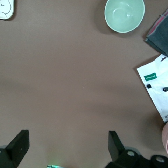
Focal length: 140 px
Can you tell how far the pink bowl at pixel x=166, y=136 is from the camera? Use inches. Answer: 19.8 in.
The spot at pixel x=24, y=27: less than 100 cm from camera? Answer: Yes.
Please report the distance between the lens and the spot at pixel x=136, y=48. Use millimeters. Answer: 493 mm.
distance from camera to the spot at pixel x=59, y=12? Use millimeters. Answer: 459 mm.
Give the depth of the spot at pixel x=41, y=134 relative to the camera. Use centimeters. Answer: 58.8 cm.
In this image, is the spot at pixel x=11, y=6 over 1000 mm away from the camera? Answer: No.
